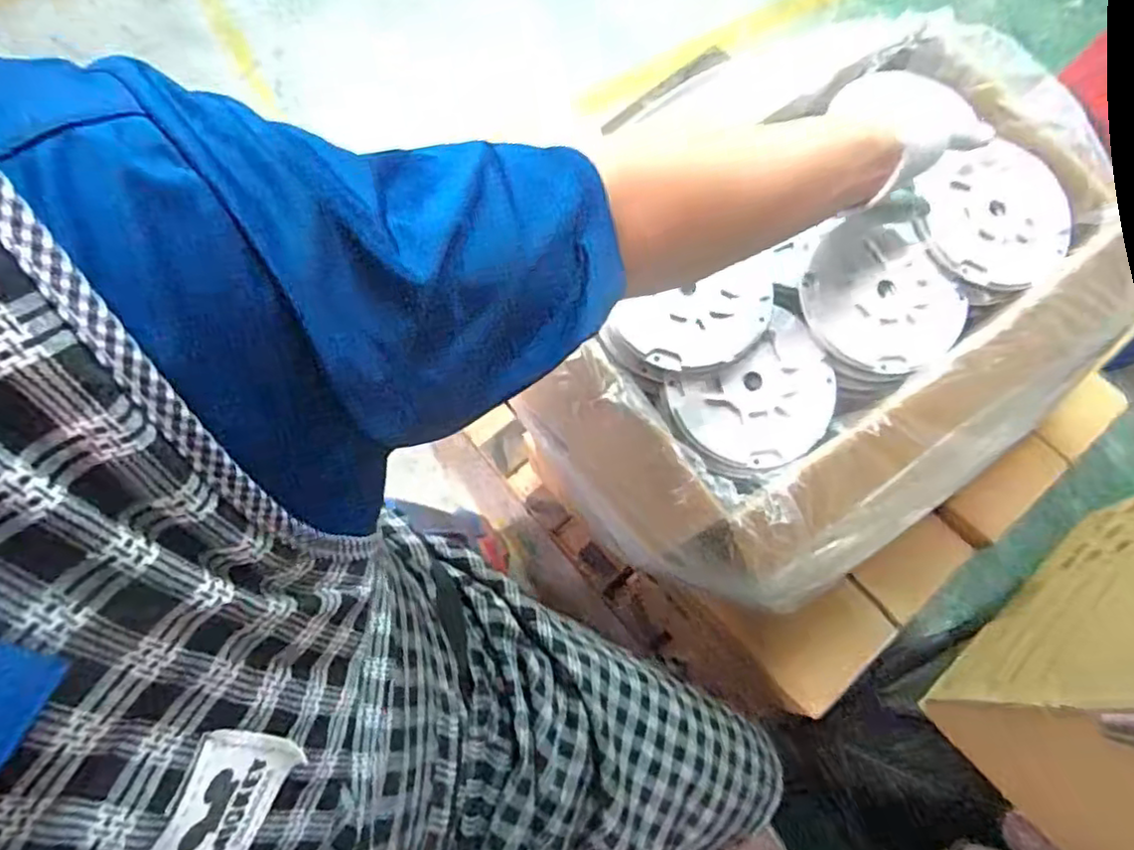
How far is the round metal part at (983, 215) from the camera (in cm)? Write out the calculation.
Opposite edges: (924, 219), (1072, 218)
Real size ≈ 12.5 cm
Size in the image = √((1072 - 924)² + (219 - 218)²) = 148 px
Focal length ≈ 650 px
Distance = focal length × real size / size in the image = 650 × 12.5 / 148 = 54.9 cm
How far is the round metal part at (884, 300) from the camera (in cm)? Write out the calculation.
Opposite edges: (847, 217), (916, 372)
Real size ≈ 14.1 cm
Size in the image = √((916 - 847)² + (372 - 217)²) = 170 px
Distance = focal length × real size / size in the image = 650 × 14.1 / 170 = 53.9 cm
